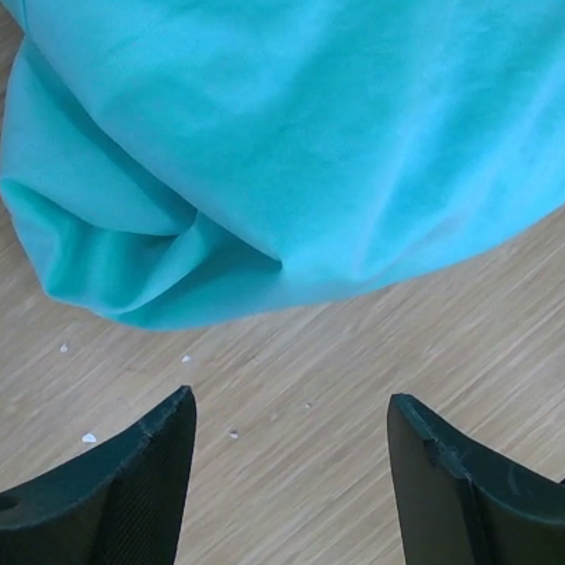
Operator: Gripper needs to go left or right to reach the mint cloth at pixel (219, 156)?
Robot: Aligning the TCP with the mint cloth at pixel (219, 156) requires a shift to the left.
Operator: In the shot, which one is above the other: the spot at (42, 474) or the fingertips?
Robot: In the shot, the fingertips are above the spot at (42, 474).
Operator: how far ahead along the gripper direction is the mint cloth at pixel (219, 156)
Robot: For the fingertips to be even with the mint cloth at pixel (219, 156), the arm must advance 0.098 m.
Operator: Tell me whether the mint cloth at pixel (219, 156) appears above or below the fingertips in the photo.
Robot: The mint cloth at pixel (219, 156) appears above the fingertips in the photo.
